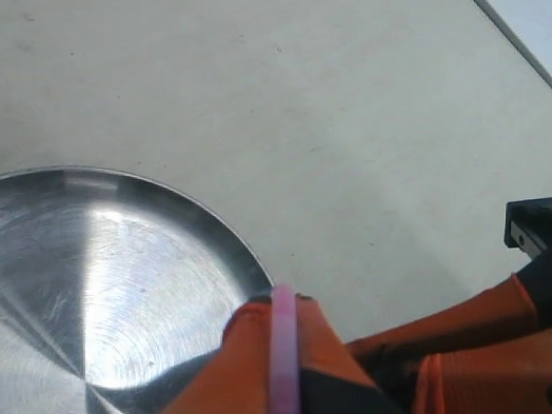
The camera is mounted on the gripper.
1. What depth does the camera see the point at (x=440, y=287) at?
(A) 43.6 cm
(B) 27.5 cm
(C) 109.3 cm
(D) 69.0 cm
A
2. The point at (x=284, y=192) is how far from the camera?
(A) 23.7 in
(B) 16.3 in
B
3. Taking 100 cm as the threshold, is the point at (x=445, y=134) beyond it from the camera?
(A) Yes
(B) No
B
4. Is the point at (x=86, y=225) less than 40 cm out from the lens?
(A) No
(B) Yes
B
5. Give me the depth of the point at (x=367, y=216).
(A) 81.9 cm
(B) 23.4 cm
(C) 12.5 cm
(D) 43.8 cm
D
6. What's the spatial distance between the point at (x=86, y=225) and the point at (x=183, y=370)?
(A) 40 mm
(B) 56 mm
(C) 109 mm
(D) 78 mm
C
